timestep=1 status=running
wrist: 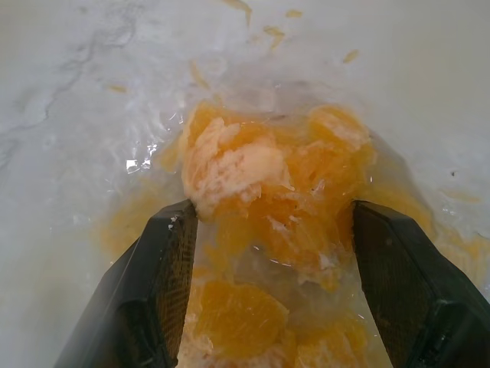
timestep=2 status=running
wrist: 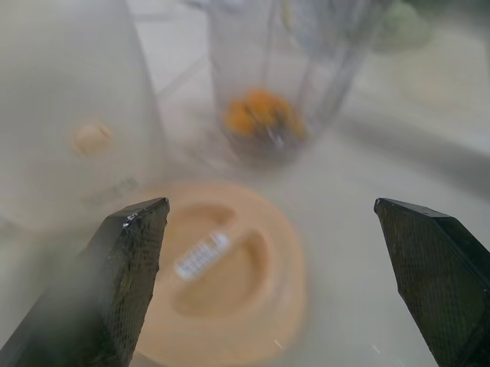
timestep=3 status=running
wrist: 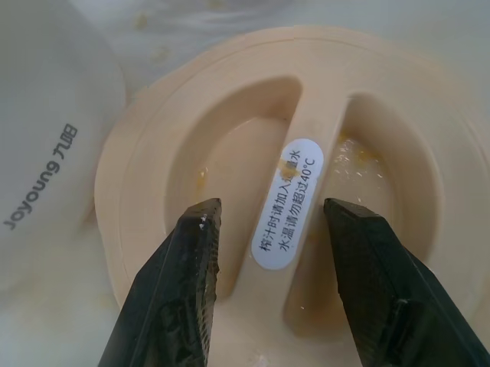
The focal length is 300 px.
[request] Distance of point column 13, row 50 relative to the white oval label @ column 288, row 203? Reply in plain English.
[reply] Straight-line distance, the white oval label @ column 288, row 203 to point column 13, row 50: 85 mm.
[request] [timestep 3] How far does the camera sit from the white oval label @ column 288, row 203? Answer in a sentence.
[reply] From the lens, the white oval label @ column 288, row 203 is about 86 mm away.
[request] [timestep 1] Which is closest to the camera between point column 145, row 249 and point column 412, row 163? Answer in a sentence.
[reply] Of point column 145, row 249 and point column 412, row 163, the shallower in depth is point column 145, row 249.
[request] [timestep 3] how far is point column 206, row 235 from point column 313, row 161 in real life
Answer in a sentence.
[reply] The direct distance between point column 313, row 161 and point column 206, row 235 works out to 37 mm.
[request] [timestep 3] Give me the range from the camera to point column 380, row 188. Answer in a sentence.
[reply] The camera is separated from point column 380, row 188 by 101 mm.
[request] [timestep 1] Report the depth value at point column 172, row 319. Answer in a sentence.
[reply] Relative to the camera, point column 172, row 319 sits at a depth of 72 mm.
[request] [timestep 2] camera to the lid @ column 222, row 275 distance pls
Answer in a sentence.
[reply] The camera is separated from the lid @ column 222, row 275 by 183 mm.
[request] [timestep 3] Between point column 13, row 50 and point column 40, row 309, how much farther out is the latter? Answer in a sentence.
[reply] The extra depth of point column 40, row 309 over point column 13, row 50 is 35 mm.
